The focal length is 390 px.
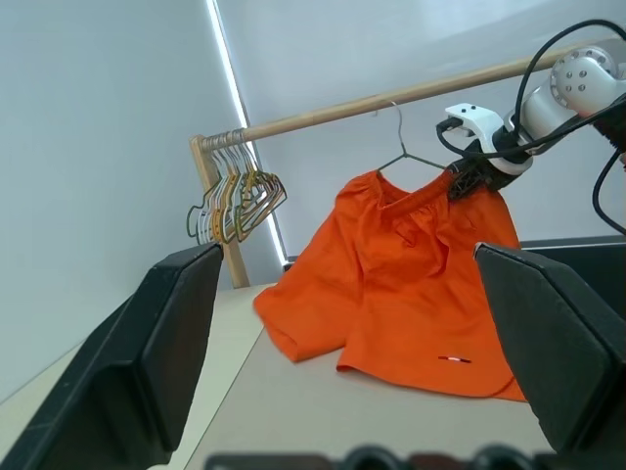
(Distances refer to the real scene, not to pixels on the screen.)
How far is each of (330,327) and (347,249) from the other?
11.9 centimetres

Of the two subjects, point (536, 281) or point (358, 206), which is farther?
point (358, 206)

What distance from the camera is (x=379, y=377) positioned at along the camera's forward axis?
440mm

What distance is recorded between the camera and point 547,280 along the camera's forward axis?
7.5 centimetres

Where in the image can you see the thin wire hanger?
(405,153)

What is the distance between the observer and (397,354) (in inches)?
18.39

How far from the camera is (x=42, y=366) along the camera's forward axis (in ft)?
2.098

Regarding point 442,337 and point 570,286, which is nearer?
point 570,286

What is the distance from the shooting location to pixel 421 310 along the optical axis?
523mm

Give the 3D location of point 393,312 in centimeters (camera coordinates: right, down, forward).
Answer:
(11.1, 10.4, 53.2)

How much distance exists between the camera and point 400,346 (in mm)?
479

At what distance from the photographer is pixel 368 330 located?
508 millimetres

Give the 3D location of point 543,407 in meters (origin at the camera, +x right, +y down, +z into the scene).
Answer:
(0.046, 0.034, 0.076)

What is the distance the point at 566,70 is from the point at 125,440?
45.2cm

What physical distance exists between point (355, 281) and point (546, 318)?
1.626 ft

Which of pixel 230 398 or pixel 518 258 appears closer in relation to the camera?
pixel 518 258

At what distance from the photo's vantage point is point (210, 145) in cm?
80.0

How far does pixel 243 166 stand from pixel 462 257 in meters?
0.491
